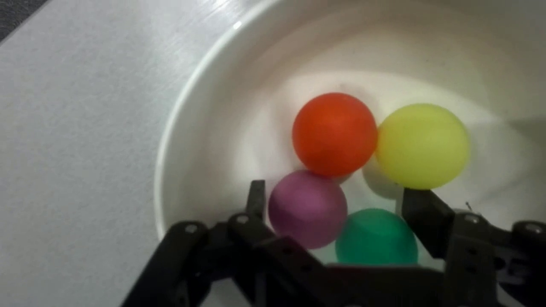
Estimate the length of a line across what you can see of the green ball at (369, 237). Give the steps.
Actual size ≈ 3.5 cm
Opposite edges: (338, 237), (414, 237)
Size in the image = 414 − 338 = 76 px
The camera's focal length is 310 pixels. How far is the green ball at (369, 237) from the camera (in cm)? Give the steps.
Depth = focal length × actual size ÷ size in the image = 310 × 3.5 ÷ 76 = 14.3 cm
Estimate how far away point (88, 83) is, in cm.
19.4
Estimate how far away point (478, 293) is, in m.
0.075
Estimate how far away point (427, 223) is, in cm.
13.5
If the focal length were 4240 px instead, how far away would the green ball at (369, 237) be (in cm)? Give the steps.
Depth = focal length × actual size ÷ size in the image = 4240 × 3.5 ÷ 76 = 195.3 cm
